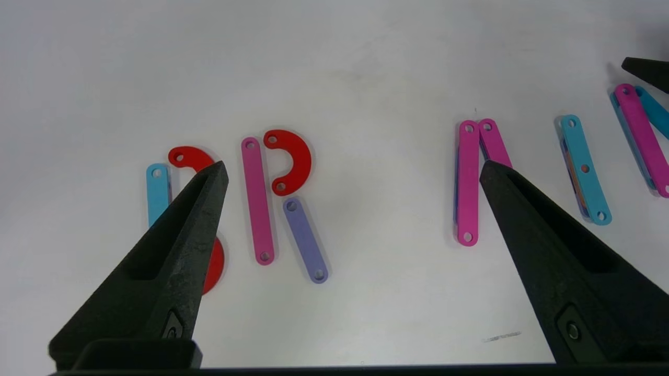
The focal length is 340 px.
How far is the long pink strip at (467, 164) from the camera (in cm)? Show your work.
True size ≈ 13.0 cm
Endpoints: (467, 245), (468, 120)
Apparent size = sqrt((468 - 467)^2 + (245 - 120)^2) = 125 px
Distance = focal length * true size / apparent size = 340 * 13.0 / 125 = 35.4 cm
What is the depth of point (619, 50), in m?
0.39
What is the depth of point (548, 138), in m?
0.36
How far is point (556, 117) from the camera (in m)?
0.37
